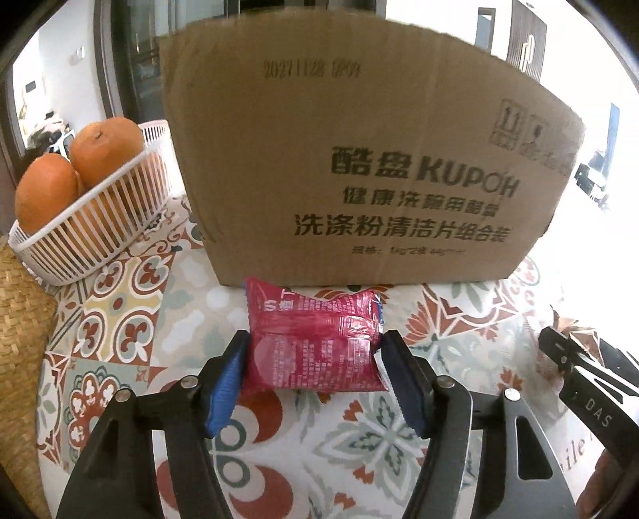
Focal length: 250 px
Input: Kindly provide the distance between the desk seen at 120,303 and the pink snack packet seen at 313,347.
A) 16.2 cm
B) 53.4 cm
C) 29.4 cm
D) 96.9 cm
Output: A) 16.2 cm
Input: depth from camera for the cardboard box seen at 360,160
A) 9.0 cm
B) 3.3 cm
C) 2.0 cm
D) 5.4 cm
Output: A) 9.0 cm
Input: Give me the direct distance from the surface at 387,313 to the cardboard box seen at 360,160.
A) 21.1 cm
B) 9.8 cm
Output: B) 9.8 cm
Input: Which is farther away in this picture, the desk seen at 120,303 or the pink snack packet seen at 313,347?
A) the desk
B) the pink snack packet
Output: A) the desk
Input: I'm wondering how far the surface at 335,113 is from the surface at 126,223.
A) 10.3 cm
B) 20.8 cm
Output: B) 20.8 cm
Input: For the surface at 475,451 and the surface at 126,223, which is farther from the camera?
A) the surface at 126,223
B) the surface at 475,451
Output: A) the surface at 126,223
Input: distance from camera to the surface at 360,242?
A) 6.1 cm
B) 12.7 cm
C) 3.0 cm
D) 26.4 cm
Output: B) 12.7 cm
Input: Tell me whether the surface at 335,113 is closer to the camera than the surface at 489,280.
A) Yes
B) No
Output: A) Yes
